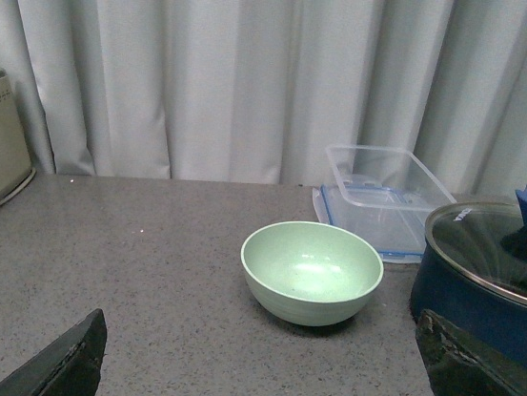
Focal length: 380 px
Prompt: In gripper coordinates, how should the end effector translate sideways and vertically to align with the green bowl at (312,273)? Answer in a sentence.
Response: The in-plane displacement from the gripper axis to the green bowl at (312,273) amounts to 9.1 centimetres right and 18.1 centimetres down.

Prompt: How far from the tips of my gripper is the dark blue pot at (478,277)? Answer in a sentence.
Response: The dark blue pot is 26.8 centimetres away.

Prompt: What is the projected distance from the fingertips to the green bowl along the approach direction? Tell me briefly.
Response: Estimated 27.0 centimetres.

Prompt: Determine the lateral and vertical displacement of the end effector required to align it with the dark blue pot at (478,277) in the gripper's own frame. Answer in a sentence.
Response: It's 18.9 centimetres right and 10.4 centimetres down in the gripper's frame.

